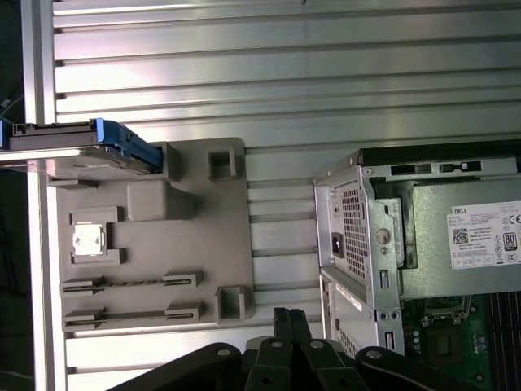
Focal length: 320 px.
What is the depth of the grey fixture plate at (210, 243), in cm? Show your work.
Actual size ~ 21.6 cm
Edges: (58, 239), (248, 229)
Size in the image = sqrt((248 - 58)**2 + (239 - 229)**2) = 190 px
Distance = focal length * actual size / size in the image = 320 * 21.6 / 190 = 36.4 cm
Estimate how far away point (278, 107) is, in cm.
37.8
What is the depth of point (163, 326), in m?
0.366
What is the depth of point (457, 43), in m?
0.383
